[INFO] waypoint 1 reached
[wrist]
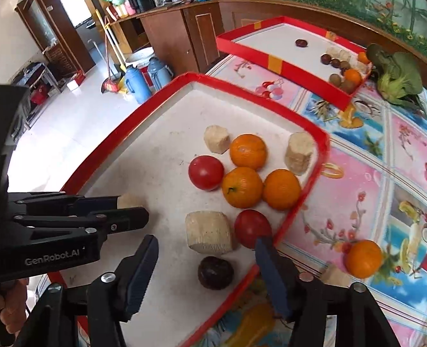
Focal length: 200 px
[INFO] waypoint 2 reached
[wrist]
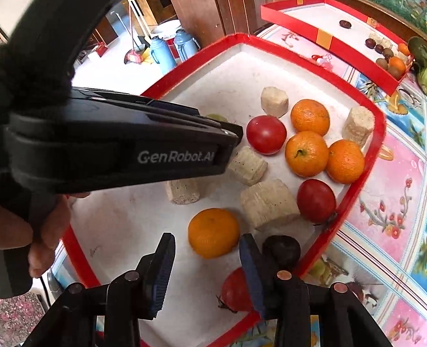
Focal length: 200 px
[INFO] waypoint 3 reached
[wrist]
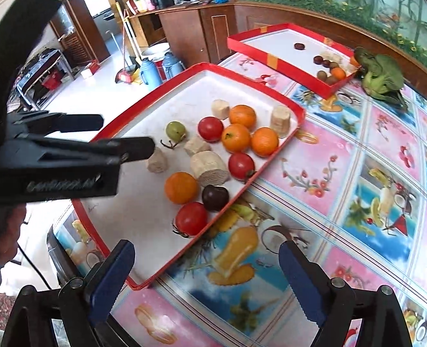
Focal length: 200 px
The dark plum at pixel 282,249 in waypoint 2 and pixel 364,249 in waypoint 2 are 8.4 cm apart.
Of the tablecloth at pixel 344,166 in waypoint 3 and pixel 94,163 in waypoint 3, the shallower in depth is pixel 94,163 in waypoint 3.
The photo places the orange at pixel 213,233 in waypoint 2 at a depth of 12.3 cm.
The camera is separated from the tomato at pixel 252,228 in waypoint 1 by 14.5 cm.
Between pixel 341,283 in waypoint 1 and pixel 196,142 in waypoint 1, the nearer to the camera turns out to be pixel 341,283 in waypoint 1.
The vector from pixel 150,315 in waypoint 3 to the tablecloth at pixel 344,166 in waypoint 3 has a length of 29.4 cm.
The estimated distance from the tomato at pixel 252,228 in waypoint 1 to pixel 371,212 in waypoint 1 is 13.8 cm.
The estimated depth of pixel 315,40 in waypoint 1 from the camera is 34.3 cm.
